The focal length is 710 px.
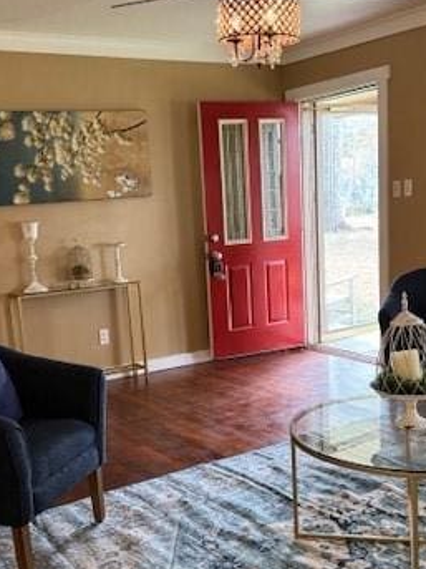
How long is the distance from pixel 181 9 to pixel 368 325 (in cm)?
340

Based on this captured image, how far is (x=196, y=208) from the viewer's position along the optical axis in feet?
18.4

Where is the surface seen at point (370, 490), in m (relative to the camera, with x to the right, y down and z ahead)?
(0.67, 0.88, 2.98)

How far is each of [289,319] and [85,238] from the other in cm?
184

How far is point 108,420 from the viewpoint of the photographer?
4272 mm

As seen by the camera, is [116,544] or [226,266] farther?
[226,266]

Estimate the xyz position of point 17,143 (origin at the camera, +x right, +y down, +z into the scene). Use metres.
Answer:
(-1.30, -0.93, 4.78)

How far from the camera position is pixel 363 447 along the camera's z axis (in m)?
2.46

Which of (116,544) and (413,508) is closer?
(413,508)

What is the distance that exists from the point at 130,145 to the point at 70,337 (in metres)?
1.47

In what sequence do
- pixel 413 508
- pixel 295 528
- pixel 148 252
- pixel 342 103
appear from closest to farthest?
pixel 413 508 → pixel 295 528 → pixel 148 252 → pixel 342 103

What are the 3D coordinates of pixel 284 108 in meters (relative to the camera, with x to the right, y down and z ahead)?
(0.57, -1.39, 5.74)

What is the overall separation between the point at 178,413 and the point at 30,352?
50.3 inches

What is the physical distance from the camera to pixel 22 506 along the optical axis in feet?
7.42

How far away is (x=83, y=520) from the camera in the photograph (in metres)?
2.88

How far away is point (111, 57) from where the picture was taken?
5175mm

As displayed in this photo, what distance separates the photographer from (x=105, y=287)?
5.05 metres

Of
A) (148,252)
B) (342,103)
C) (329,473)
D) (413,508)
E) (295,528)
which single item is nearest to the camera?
(413,508)

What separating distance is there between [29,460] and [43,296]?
265 cm

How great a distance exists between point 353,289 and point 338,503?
14.0 feet

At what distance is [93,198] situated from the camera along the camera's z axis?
5109mm

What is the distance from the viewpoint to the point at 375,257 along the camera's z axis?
6972mm

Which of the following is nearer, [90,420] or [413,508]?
[413,508]
